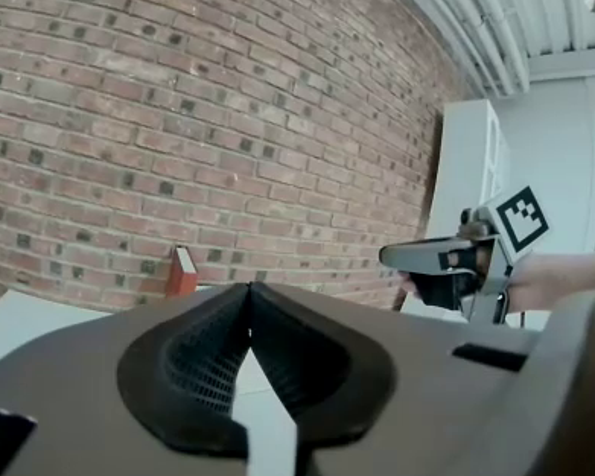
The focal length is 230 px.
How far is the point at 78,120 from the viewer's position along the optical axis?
1.173 feet

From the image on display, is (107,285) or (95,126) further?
(107,285)

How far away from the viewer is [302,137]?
73.7cm

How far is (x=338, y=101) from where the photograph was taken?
78.4 cm

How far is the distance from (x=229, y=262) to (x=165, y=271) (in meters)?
0.201

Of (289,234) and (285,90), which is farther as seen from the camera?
(289,234)

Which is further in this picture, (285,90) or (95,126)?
(285,90)

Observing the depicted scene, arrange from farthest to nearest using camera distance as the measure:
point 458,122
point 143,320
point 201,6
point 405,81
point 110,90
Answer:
point 458,122
point 405,81
point 201,6
point 110,90
point 143,320

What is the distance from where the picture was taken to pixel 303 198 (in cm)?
81.7

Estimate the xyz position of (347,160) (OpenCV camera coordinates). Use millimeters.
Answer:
(208, -301, 889)

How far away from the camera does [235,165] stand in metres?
0.637

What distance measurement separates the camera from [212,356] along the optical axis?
0.087m

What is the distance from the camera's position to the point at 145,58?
39.2cm

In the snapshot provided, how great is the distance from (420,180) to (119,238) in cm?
144.6

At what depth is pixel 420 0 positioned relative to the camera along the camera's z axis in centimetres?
94.8

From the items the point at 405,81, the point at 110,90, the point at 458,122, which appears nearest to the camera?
the point at 110,90

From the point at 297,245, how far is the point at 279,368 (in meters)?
0.764

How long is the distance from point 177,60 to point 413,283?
721 millimetres

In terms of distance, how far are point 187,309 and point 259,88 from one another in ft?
2.328

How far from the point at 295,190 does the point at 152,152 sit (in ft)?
1.569

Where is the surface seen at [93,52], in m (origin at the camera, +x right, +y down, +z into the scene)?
(-0.507, -0.450, 0.309)

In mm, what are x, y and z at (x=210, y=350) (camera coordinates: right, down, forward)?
(-32, 45, 85)

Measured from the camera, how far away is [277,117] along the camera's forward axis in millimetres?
665
